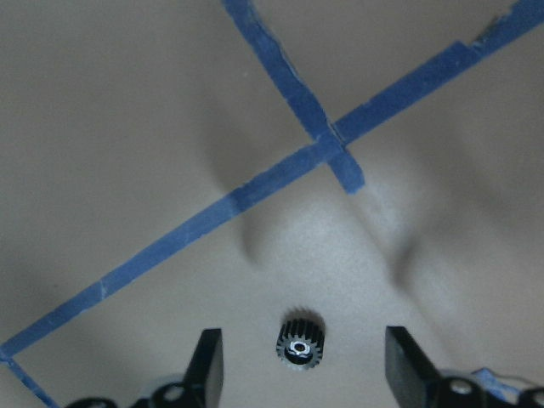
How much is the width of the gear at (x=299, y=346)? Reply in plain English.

Probably around 2.1 cm.

